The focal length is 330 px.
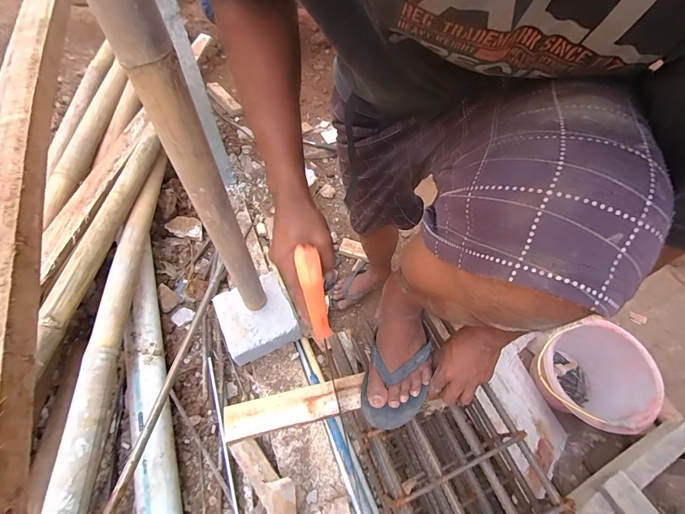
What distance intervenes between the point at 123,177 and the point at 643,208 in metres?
1.116

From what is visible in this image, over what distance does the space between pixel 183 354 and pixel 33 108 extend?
58.5 centimetres

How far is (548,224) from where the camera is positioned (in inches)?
6.04

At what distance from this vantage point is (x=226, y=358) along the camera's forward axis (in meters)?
0.931

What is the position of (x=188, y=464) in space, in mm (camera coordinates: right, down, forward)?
(-381, 514, 814)

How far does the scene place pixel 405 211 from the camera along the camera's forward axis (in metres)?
0.623

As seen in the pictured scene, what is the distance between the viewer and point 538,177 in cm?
15.8

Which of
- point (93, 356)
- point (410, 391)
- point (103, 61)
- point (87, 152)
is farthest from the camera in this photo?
point (103, 61)

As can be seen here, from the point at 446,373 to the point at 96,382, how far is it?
71.5cm

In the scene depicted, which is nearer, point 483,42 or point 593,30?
point 593,30

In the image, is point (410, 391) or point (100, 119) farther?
point (100, 119)

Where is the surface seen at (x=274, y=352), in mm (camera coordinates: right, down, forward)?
(-198, 278, 955)

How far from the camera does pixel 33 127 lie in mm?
440

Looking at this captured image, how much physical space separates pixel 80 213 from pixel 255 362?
1.966 ft

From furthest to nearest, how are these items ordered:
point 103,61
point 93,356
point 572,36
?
point 103,61
point 93,356
point 572,36

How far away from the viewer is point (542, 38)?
184 millimetres

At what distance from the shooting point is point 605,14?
158 mm

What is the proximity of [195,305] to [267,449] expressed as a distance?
0.464 m

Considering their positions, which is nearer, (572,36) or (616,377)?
(572,36)

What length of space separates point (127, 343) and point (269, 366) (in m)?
0.362

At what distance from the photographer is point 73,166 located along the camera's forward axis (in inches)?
37.84

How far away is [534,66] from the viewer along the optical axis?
0.679ft

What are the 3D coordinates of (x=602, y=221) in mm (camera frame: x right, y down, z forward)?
(118, -16, 149)
